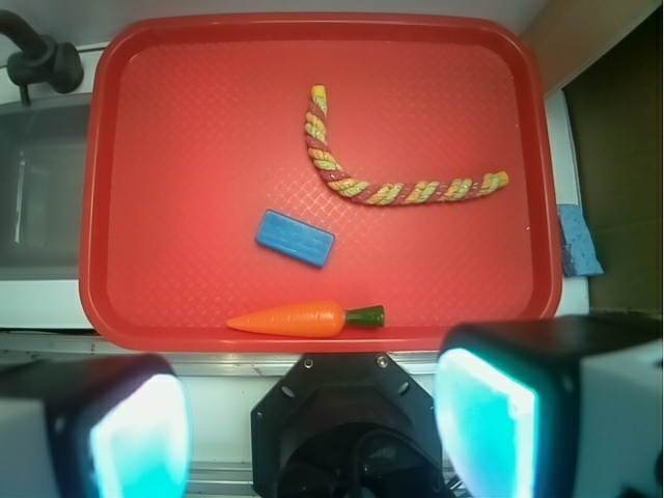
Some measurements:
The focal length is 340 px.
What's the range from the camera to the surface at (288, 308)?
It's about 282 mm away.
Guess how far the surface at (599, 288) is from the lens.
I'd estimate 300 mm.
Say which is nearer to the lens: the surface at (364, 206) or the surface at (255, 461).
That would be the surface at (255, 461).
need distance the surface at (97, 133) to the surface at (191, 339)
Best guess: 202 mm.
How far is it from the surface at (255, 461) over to the surface at (364, 206)?
225 mm or so.
Need depth of the surface at (97, 133) from the camera.
About 294 mm from the camera.
Are the camera and the surface at (498, 86) separated by more than 200 mm? Answer yes or no.
yes
